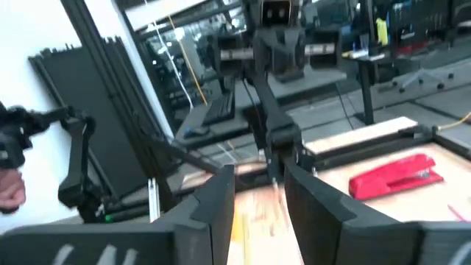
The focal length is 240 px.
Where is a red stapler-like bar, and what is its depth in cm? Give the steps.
Pixel: (406, 174)
Endpoints: (349, 187), (430, 167)
Size in the image = √((430 - 349)² + (187 - 167)²) = 83 px
Real size ≈ 16.0 cm
Distance = focal length × real size / size in the image = 240 × 16.0 / 83 = 46.3 cm
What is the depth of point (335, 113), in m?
3.133
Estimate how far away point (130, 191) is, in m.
2.883
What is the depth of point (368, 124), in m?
2.625
